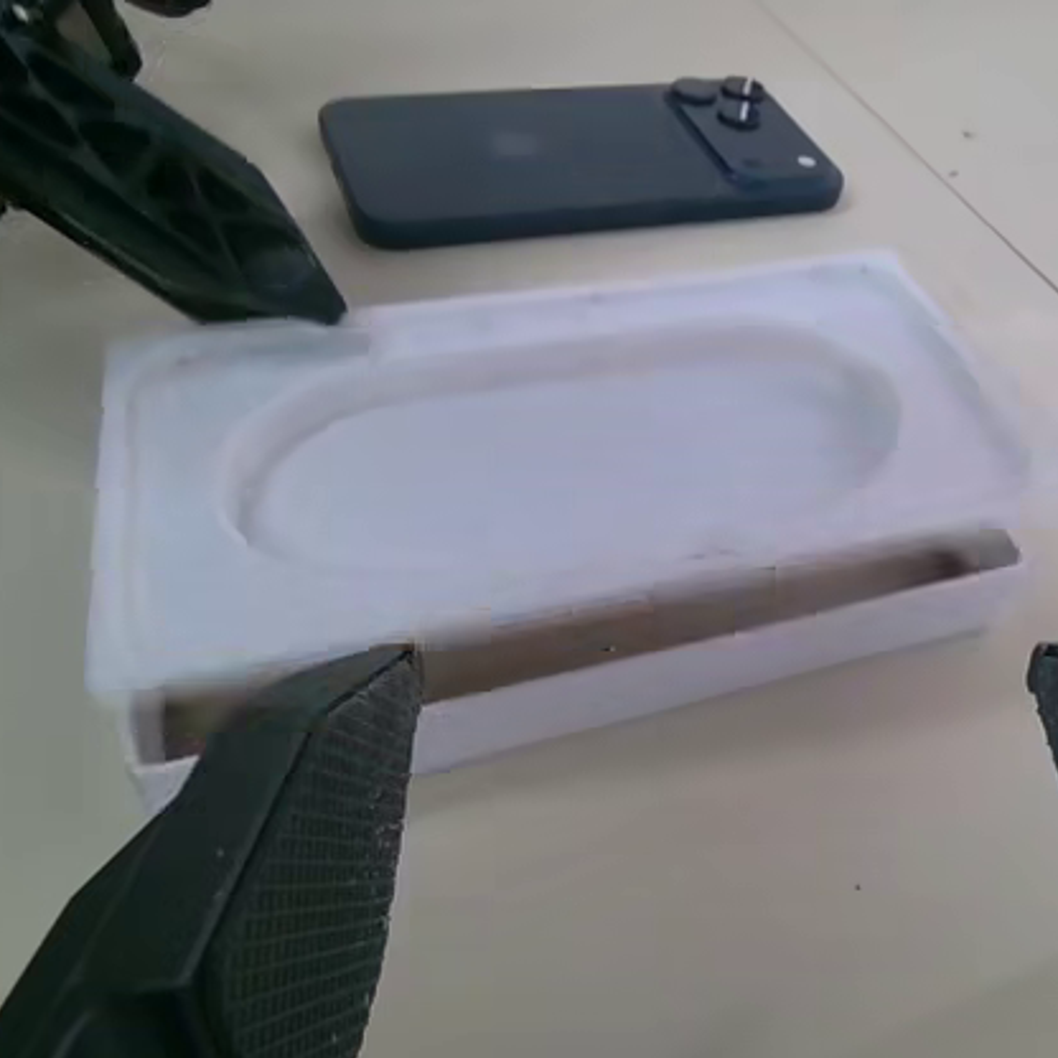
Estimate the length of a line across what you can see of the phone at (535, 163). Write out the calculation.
Actual span ≈ 16.0 cm
Opposite edges: (337, 176), (812, 145)
Apparent span = √((812 − 337)² + (176 − 145)²) = 476 px
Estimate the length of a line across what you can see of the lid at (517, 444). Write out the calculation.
Actual span ≈ 17.6 cm
Opposite edges: (98, 527), (961, 357)
Apparent span = √((961 − 98)² + (527 − 357)²) = 880 px
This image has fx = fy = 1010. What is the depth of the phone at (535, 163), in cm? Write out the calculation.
Distance from the camera = focal length × actual span / apparent span = 1010 × 16.0 / 476 = 33.9 cm
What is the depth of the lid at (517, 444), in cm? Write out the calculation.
Distance from the camera = focal length × actual span / apparent span = 1010 × 17.6 / 880 = 20.2 cm
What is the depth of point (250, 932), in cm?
6.2
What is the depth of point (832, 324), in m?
0.225
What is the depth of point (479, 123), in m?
0.332
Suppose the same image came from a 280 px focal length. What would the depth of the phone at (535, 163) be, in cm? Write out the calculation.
Distance from the camera = focal length × actual span / apparent span = 280 × 16.0 / 476 = 9.4 cm
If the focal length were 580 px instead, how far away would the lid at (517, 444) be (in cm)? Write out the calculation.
Distance from the camera = focal length × actual span / apparent span = 580 × 17.6 / 880 = 11.6 cm
